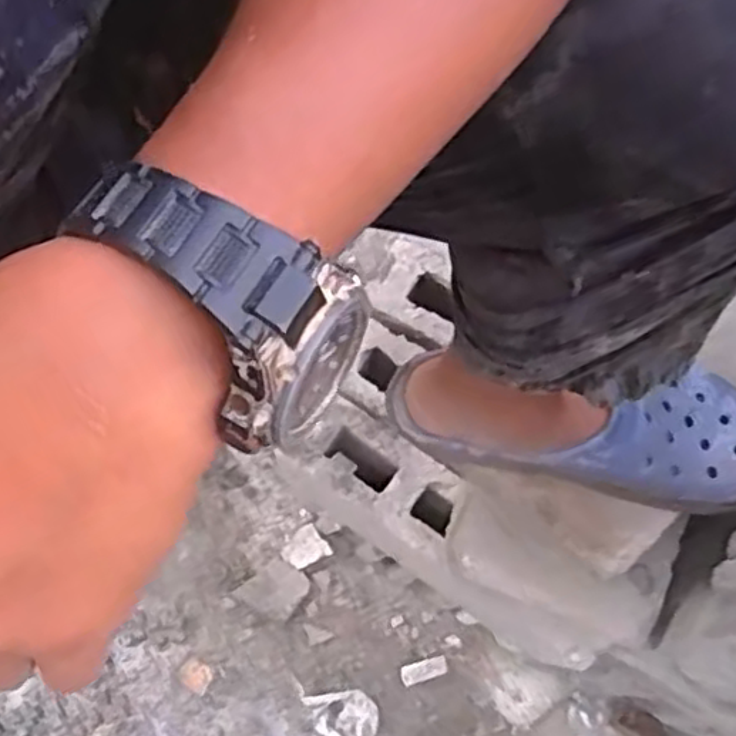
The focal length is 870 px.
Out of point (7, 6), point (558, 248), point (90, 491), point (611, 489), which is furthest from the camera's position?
point (611, 489)

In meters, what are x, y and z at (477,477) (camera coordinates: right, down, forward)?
(0.097, 0.101, 0.796)

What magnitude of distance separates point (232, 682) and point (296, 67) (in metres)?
1.161

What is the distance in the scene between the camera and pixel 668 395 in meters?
0.706

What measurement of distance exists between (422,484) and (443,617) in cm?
37.9

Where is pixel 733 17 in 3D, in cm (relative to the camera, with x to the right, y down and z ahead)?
(9.4, -9.1, 24.8)

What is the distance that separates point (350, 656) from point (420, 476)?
16.71 inches

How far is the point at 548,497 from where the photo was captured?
730 millimetres

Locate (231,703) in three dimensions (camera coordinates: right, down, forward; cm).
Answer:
(-19.9, 49.0, 121.3)

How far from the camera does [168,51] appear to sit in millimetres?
373

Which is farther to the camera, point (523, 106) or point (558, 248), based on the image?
point (558, 248)

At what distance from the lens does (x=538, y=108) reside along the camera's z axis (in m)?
0.283

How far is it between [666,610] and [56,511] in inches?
27.98

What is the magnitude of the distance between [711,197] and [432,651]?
105.5 centimetres

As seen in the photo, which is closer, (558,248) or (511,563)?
(558,248)

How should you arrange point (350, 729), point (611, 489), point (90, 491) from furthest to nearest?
1. point (350, 729)
2. point (611, 489)
3. point (90, 491)

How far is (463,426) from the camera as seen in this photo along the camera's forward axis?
67.3cm

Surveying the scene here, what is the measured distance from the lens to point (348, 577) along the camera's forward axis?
1.252m

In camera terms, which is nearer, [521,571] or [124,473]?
[124,473]

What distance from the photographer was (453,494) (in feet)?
3.093

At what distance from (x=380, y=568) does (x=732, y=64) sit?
1.072 m

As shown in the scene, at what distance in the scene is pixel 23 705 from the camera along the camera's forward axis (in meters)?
1.181

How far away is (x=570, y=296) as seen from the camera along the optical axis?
1.212 ft
